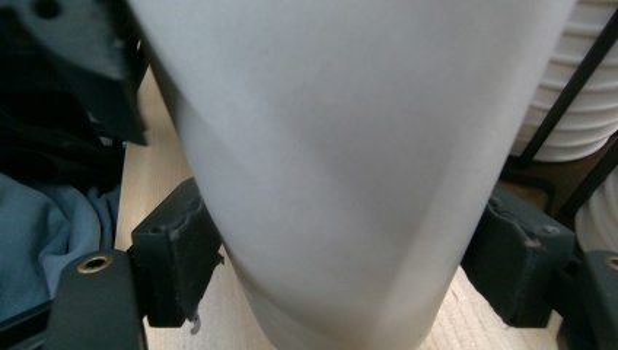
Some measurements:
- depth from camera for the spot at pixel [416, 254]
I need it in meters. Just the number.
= 0.064
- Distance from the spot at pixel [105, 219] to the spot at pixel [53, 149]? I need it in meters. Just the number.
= 0.074
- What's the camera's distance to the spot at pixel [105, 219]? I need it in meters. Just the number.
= 0.252
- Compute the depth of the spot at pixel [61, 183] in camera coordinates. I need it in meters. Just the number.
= 0.264
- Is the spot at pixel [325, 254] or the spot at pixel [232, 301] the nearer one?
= spot at pixel [325, 254]
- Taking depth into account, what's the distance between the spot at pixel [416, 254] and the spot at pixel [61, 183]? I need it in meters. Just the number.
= 0.303
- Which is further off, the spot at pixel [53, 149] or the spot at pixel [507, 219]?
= spot at pixel [53, 149]
